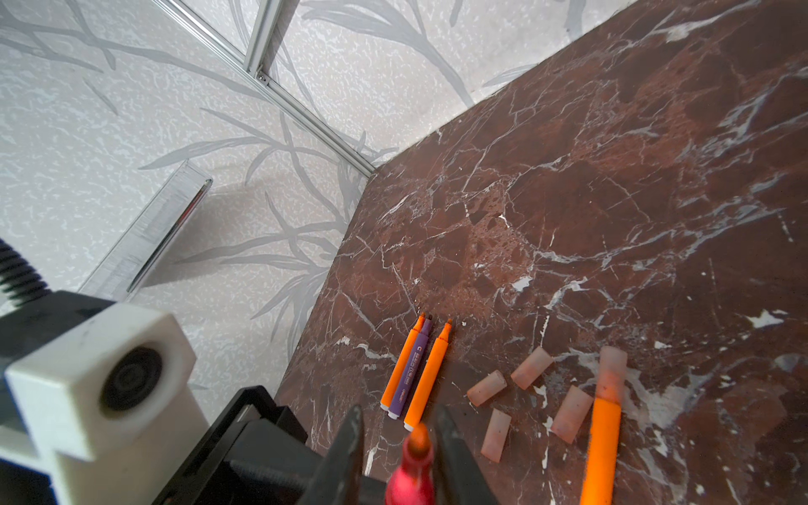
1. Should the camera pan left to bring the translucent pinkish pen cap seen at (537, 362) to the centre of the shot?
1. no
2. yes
1
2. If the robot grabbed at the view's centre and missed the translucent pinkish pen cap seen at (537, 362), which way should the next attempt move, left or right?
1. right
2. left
1
